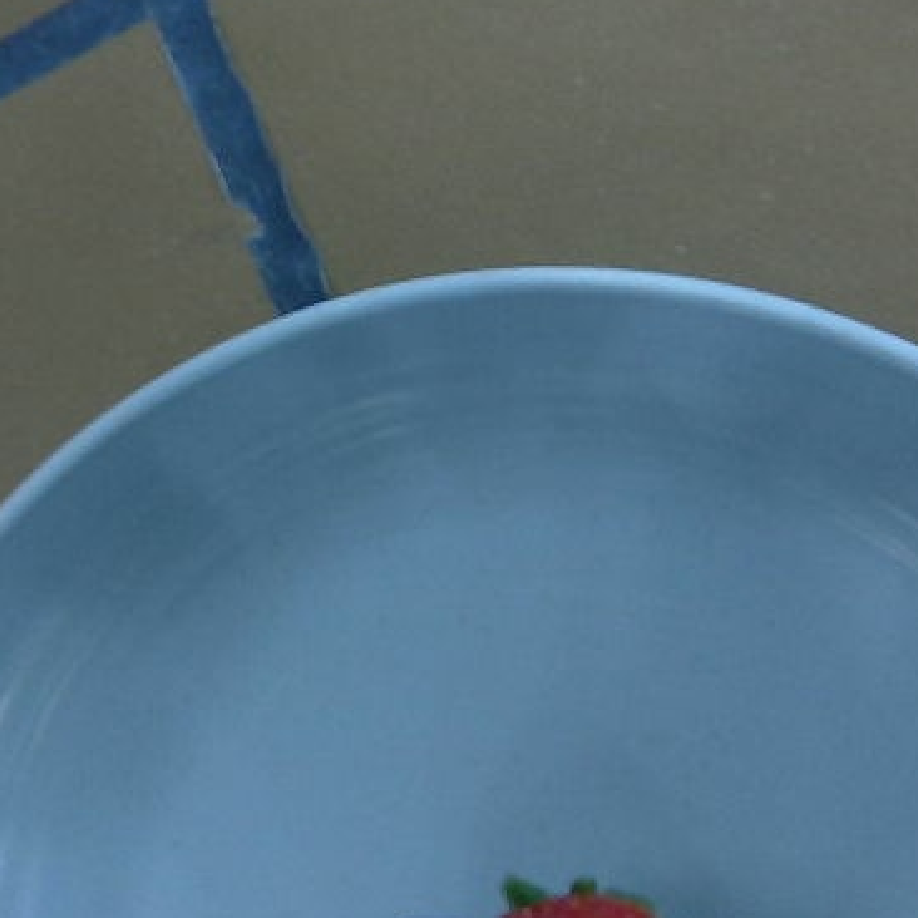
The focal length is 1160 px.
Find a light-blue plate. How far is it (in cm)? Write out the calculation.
Location: (670, 588)
Edges: (532, 269), (532, 876)
Size in pixels = 876 - 269 = 607 px
True size ≈ 8.4 cm
Depth = focal length · true size / size in pixels = 1160 · 8.4 / 607 = 16.1 cm
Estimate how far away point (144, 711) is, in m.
0.170
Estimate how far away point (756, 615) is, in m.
0.158
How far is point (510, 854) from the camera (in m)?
0.160
